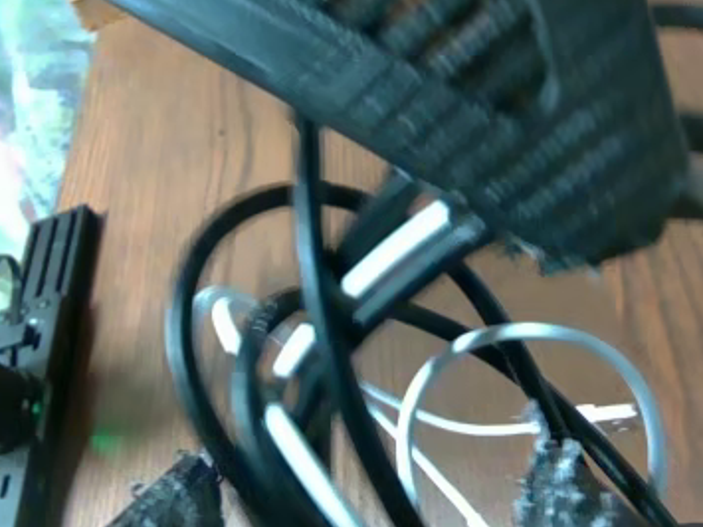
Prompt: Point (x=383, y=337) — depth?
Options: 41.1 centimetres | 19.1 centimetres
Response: 41.1 centimetres

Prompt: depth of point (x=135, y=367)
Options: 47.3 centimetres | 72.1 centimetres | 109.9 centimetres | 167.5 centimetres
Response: 47.3 centimetres

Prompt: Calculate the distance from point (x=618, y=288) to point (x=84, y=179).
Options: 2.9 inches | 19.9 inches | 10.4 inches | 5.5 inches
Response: 19.9 inches

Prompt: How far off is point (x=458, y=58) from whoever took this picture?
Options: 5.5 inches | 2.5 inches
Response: 2.5 inches

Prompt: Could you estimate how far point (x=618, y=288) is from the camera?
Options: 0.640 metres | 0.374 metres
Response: 0.374 metres

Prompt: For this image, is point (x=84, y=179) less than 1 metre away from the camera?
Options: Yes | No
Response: Yes

